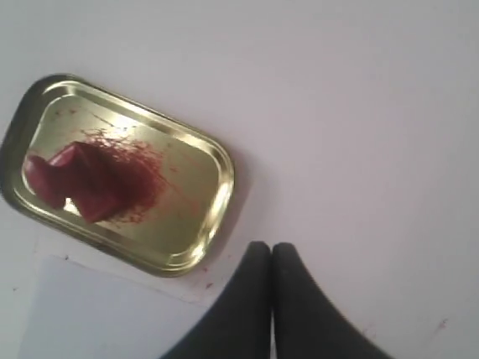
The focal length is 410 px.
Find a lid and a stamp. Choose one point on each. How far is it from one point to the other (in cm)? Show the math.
Lid: pixel (195, 168), depth: about 23.2 cm
Stamp: pixel (74, 180), depth: about 22.4 cm
Gap across the image: about 6.4 cm
Depth gap = 23.2 - 22.4 = 0.8 cm
Total distance = sqrt(gap across the image^2 + depth gap^2) = sqrt(6.4^2 + 0.8^2) = 6.4 cm
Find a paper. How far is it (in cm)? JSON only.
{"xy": [101, 335], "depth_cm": 23.7}
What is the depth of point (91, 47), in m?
0.247
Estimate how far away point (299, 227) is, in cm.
22.5
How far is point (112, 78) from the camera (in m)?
0.244
